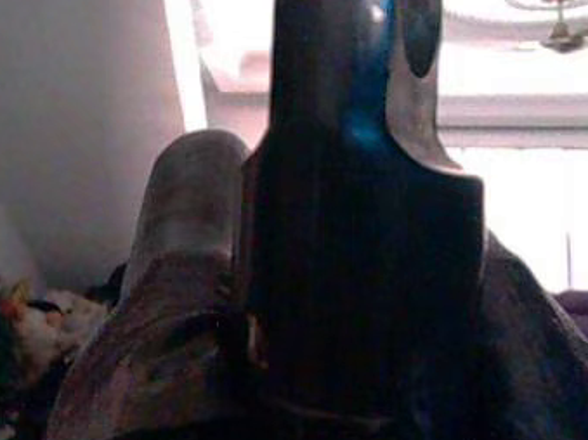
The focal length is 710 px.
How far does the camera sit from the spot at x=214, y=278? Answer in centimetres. 7.1cm
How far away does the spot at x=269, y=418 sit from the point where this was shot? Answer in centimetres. 6.0cm
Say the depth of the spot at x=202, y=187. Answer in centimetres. 9.0cm
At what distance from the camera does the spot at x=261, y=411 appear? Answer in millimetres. 61mm
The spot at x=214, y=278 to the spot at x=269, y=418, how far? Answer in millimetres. 16mm
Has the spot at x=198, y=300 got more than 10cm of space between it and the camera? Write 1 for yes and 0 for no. 0
